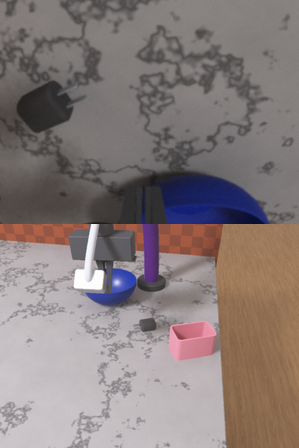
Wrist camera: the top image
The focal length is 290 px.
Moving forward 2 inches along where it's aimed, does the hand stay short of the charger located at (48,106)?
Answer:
Yes
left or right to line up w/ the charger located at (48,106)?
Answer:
From what I can see, left.
